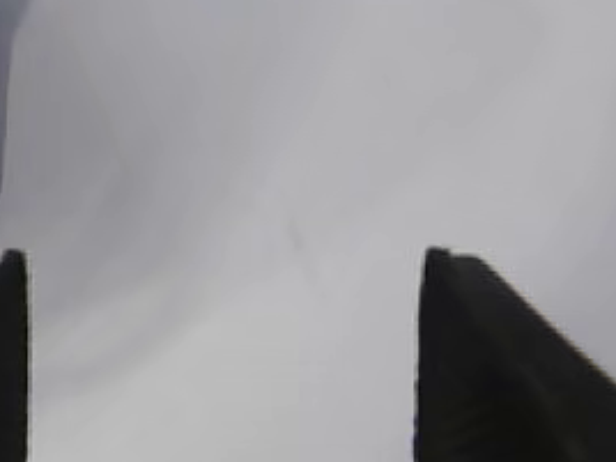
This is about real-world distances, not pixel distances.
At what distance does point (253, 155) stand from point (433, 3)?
85 mm

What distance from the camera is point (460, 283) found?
112 mm

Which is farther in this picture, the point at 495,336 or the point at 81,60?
the point at 81,60

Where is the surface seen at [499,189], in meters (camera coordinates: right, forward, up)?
(0.067, 0.400, 0.015)

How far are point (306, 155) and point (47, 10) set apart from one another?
112mm

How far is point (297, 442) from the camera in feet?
1.306

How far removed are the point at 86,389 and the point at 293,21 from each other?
150 millimetres

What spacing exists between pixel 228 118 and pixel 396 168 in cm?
6.3

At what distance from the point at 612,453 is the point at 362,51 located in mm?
330

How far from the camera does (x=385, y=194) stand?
0.402 metres

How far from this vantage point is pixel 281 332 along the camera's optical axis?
40.1 centimetres

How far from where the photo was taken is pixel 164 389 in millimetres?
401

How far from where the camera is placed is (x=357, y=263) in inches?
15.78

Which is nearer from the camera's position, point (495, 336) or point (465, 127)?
point (495, 336)

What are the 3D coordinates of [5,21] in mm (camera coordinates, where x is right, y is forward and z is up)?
(-113, 410, 78)

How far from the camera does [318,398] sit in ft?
1.308

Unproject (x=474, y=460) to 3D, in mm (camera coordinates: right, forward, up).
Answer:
(14, 103, -20)

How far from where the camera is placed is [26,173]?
1.336 feet

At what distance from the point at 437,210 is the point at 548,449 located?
317 mm

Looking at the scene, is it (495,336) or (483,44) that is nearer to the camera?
(495,336)

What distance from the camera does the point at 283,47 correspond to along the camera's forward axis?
0.406m
